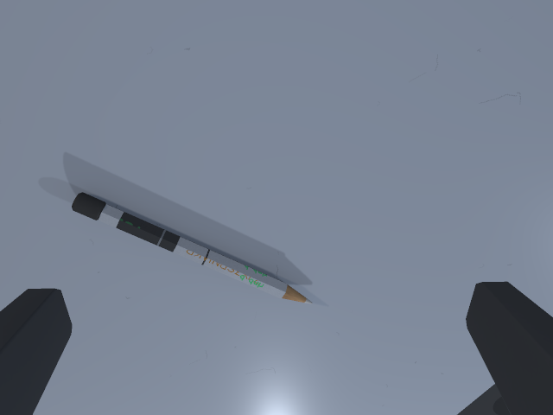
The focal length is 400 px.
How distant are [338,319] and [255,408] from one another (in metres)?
0.084

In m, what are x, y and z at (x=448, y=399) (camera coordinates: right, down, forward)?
(0.109, 0.121, 0.255)

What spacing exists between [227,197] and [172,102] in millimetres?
48

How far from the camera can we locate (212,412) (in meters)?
0.252

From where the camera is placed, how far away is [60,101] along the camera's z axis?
166 mm

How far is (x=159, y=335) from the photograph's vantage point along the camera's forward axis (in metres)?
0.223

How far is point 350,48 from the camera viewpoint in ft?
0.531

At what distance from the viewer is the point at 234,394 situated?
0.806ft

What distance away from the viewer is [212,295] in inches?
8.36

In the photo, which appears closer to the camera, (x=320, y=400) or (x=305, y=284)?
(x=305, y=284)

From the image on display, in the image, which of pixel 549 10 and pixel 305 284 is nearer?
pixel 549 10

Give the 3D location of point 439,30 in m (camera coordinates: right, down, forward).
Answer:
(0.064, -0.070, 0.160)

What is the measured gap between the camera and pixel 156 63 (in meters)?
0.161

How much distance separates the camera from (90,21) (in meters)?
0.154

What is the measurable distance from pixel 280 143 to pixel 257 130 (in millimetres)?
12

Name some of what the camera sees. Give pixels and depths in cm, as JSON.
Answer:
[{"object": "pencil", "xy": [182, 246], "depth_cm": 18.9}]
